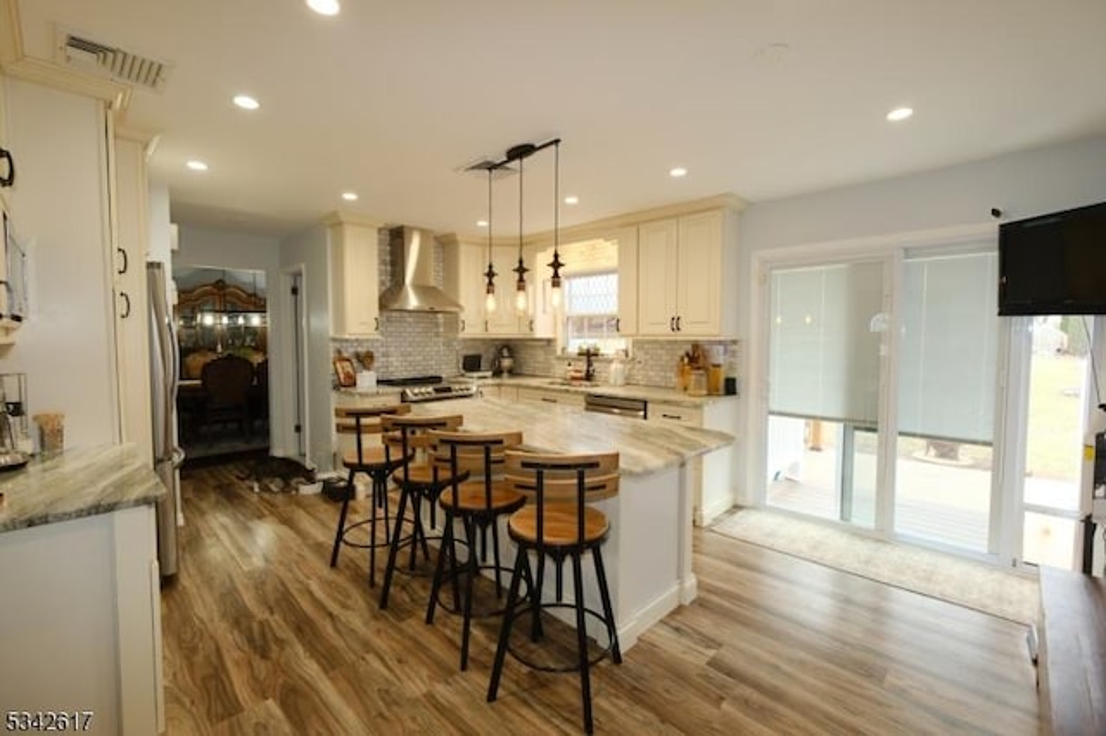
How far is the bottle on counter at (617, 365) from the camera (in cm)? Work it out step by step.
Edge pixels: (619, 349), (614, 386)
Actual size ~ 36.9 cm
Apparent size = sqrt((619 - 614)**2 + (386 - 349)**2) = 37 px
Focal length ~ 500 px
Distance from the camera = focal length * actual size / apparent size = 500 * 36.9 / 37 = 498.6 cm
